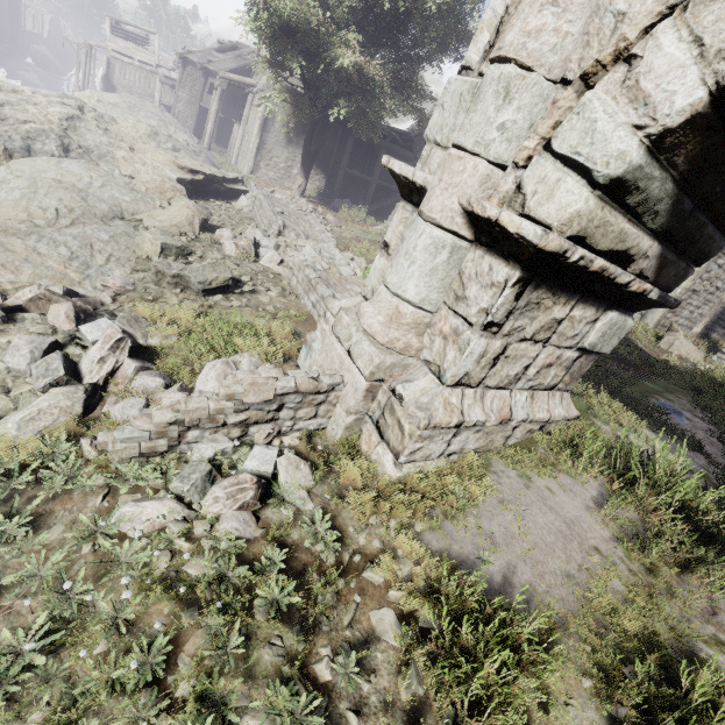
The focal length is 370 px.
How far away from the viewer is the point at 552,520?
366 cm

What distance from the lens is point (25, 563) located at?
2526mm

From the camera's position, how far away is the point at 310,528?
3095 millimetres

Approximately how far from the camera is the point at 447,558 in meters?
2.94

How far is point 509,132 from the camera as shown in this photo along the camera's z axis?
2.90 meters

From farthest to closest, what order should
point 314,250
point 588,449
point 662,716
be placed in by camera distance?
1. point 314,250
2. point 588,449
3. point 662,716

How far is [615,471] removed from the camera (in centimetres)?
442

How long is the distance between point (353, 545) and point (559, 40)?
13.7 ft

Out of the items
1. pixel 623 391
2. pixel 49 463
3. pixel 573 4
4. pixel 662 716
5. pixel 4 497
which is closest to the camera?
pixel 662 716

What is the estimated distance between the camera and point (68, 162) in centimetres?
992

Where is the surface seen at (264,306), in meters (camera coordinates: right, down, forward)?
(-1.71, -0.98, 6.55)

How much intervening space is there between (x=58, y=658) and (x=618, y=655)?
369 centimetres

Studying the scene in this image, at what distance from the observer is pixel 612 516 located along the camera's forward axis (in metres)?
3.75

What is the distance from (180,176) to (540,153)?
12.1m

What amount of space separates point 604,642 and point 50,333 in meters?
6.53

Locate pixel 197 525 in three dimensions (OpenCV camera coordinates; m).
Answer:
(-1.29, 1.28, 2.95)

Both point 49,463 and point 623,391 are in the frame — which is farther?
point 623,391

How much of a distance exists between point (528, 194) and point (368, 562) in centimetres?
319

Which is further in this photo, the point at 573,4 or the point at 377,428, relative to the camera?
the point at 377,428

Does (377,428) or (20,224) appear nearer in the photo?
(377,428)

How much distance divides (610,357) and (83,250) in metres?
11.0

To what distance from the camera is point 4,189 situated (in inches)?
317

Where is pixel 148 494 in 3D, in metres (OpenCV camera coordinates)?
(-1.76, 1.08, 3.10)
